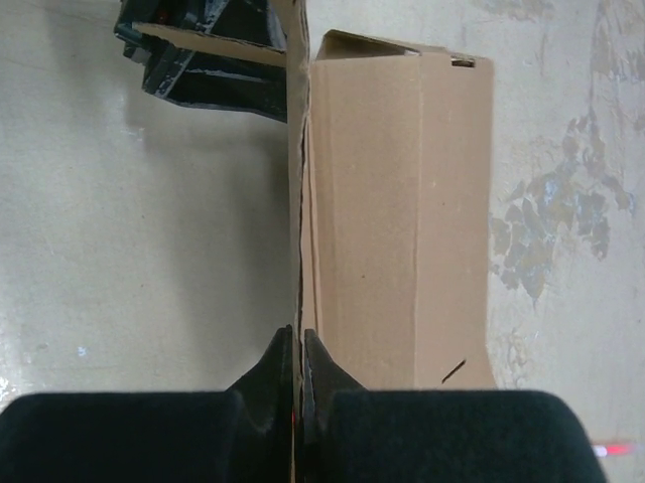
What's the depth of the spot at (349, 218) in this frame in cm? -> 20.1 centimeters
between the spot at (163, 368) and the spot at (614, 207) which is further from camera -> The spot at (614, 207)
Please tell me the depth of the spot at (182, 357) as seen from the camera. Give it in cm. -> 26.1 centimeters
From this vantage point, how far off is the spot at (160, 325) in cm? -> 25.6 centimeters
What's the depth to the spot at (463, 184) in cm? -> 23.8 centimeters
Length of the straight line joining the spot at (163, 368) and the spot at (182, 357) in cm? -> 1.3 centimeters
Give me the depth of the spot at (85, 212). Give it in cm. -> 23.9 centimeters
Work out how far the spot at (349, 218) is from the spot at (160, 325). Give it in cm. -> 13.6 centimeters
